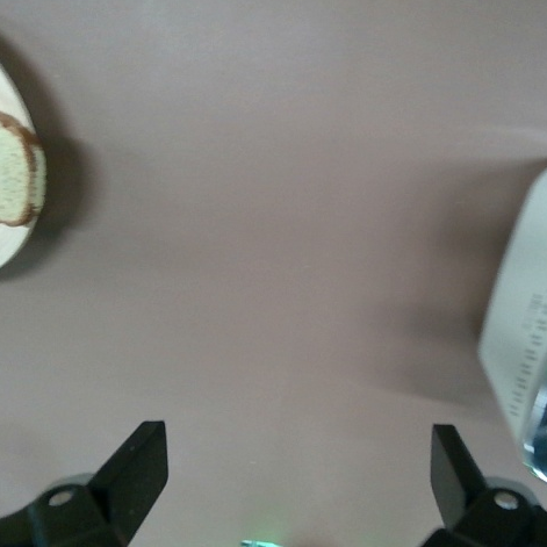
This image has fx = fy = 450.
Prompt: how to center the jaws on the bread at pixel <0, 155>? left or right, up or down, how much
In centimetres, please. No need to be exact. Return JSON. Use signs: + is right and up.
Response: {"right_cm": -30, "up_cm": 14}

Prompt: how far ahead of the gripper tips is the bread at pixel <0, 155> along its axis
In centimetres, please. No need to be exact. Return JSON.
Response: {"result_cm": 28}

